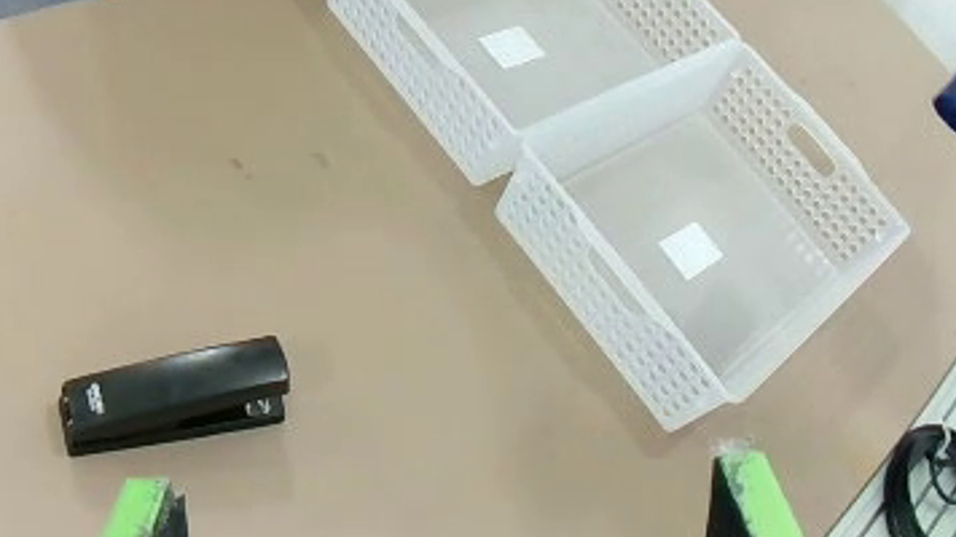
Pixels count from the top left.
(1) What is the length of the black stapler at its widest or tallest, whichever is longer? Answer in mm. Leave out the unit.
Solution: 116
